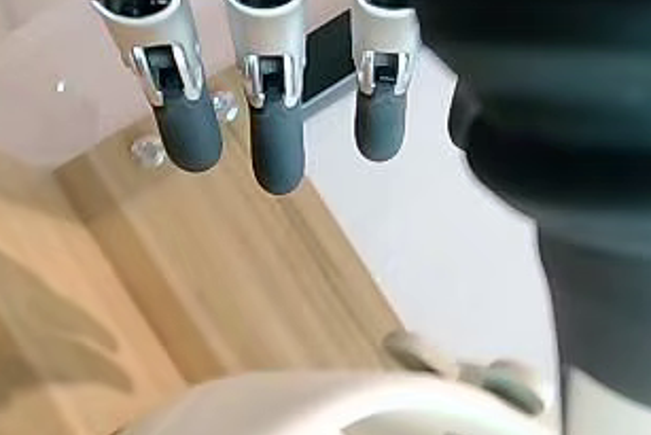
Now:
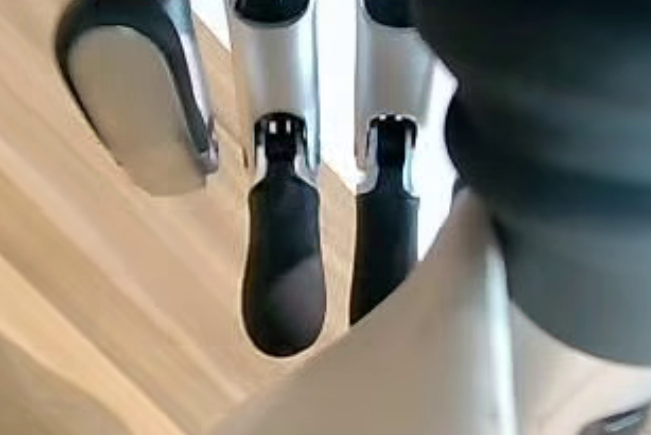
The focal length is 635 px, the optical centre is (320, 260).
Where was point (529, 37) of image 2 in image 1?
on the gripper
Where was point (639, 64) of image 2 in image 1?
on the gripper
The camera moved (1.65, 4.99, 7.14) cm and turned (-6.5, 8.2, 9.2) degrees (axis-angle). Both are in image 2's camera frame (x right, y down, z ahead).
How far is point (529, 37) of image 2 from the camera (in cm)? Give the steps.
In image 1: it moves with the camera, so can't triangulate
Depth ≈ 5.1 cm
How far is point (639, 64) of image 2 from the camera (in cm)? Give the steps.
In image 1: it moves with the camera, so can't triangulate
Depth ≈ 4.9 cm
